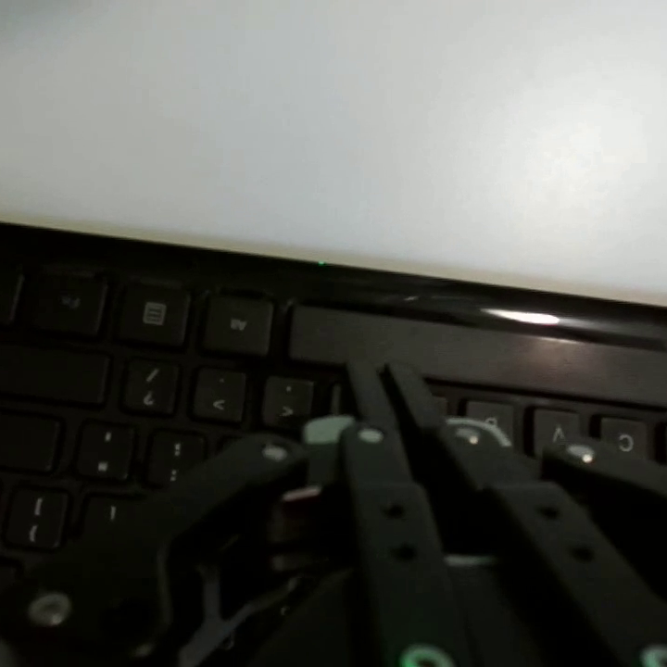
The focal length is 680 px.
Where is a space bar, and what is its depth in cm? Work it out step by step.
Pixel: (461, 355)
Edges: (479, 384), (486, 330)
Size in pixels = √((486 - 479)² + (384 - 330)²) = 54 px
True size ≈ 1.6 cm
Distance from the camera = focal length × true size / size in pixels = 680 × 1.6 / 54 = 20.1 cm
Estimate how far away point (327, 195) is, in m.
0.220
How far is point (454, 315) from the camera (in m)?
0.199
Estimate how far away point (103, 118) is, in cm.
22.2
